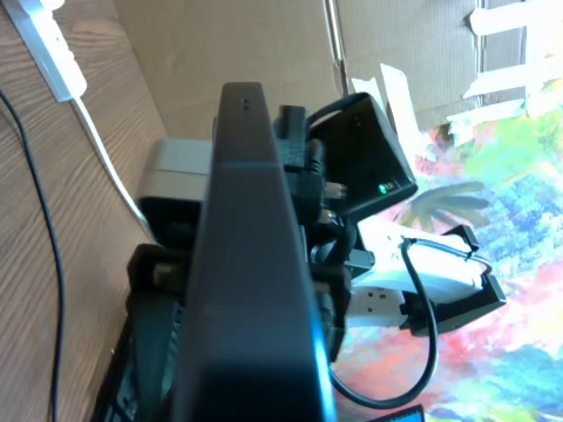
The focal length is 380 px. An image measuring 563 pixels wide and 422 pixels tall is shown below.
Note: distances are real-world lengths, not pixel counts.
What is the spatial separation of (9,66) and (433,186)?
3.275 feet

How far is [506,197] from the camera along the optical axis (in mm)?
1131

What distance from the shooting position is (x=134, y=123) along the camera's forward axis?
0.721 m

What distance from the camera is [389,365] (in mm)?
1428

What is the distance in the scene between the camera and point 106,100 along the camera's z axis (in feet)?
2.038

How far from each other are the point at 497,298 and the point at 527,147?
0.815 metres

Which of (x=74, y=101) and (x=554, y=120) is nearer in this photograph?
(x=74, y=101)

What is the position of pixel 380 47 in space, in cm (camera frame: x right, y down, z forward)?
(22.1, -36.8, 87.8)

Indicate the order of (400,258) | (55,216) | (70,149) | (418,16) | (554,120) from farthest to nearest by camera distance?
(554,120)
(418,16)
(70,149)
(55,216)
(400,258)

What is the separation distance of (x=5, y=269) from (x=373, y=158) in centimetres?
33.4

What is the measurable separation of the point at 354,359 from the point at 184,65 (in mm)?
1131

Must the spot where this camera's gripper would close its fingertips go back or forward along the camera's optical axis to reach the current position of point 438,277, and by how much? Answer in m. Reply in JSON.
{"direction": "forward", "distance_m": 0.283}

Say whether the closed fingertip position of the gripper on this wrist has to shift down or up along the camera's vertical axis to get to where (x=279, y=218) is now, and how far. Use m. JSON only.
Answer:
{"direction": "up", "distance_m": 0.033}

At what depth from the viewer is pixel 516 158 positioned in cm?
107.1

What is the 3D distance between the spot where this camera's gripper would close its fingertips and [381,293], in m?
0.374

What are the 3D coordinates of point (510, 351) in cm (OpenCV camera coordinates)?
(83.5, 51.4, 146.3)

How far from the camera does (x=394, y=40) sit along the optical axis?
873 mm

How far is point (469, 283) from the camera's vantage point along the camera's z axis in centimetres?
40.2

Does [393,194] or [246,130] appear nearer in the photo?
[246,130]

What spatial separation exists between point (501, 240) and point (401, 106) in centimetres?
56.7

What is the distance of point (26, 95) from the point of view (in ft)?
1.362

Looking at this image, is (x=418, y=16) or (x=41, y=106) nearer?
(x=41, y=106)

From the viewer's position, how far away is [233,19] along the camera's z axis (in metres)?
0.810

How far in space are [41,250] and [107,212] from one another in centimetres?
16.0

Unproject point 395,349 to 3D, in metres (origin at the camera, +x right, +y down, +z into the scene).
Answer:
(0.402, 0.494, 1.388)

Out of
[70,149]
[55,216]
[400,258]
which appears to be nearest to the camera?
[400,258]

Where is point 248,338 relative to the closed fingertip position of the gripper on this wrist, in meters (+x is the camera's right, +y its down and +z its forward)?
(0.006, -0.018, -0.048)
